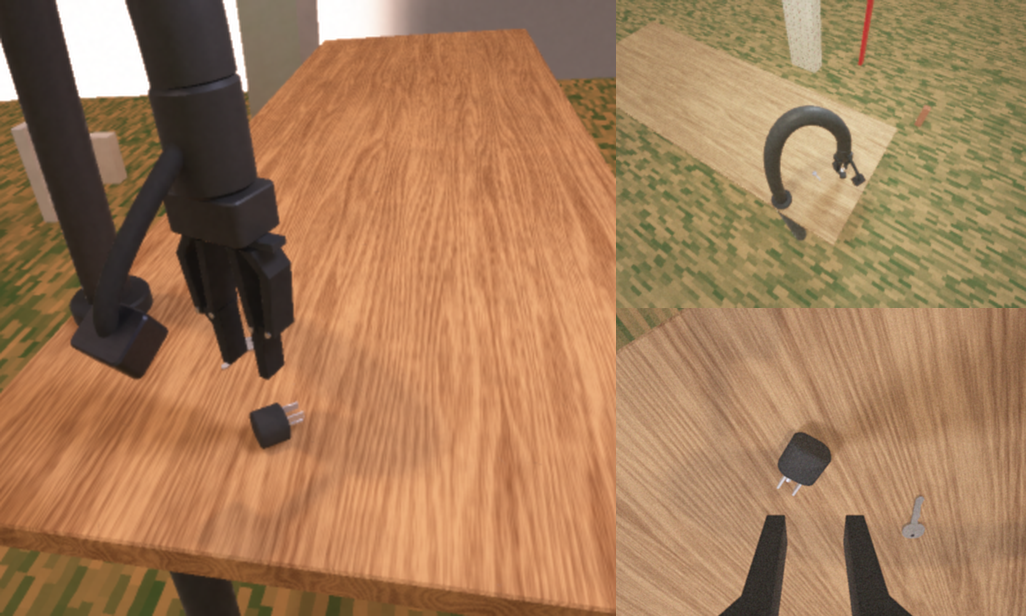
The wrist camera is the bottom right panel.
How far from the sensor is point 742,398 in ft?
0.502

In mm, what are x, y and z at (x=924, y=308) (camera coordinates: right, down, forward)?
(57, -85, 124)

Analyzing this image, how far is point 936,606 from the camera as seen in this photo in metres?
0.301

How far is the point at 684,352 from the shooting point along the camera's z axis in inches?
5.40

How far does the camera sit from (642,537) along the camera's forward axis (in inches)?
9.22

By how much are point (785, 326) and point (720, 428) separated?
8.4 centimetres

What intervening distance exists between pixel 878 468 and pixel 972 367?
9.1 cm

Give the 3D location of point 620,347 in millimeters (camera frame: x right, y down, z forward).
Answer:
(-803, -459, 881)

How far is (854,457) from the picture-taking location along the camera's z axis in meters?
0.178

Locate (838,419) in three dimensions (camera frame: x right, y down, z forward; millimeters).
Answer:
(12, -31, 161)

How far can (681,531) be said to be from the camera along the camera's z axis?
0.229m

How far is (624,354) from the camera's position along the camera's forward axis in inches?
5.43

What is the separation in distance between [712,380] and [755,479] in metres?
0.083

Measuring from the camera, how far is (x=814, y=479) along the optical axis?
0.522ft

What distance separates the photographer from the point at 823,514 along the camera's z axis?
0.213 metres
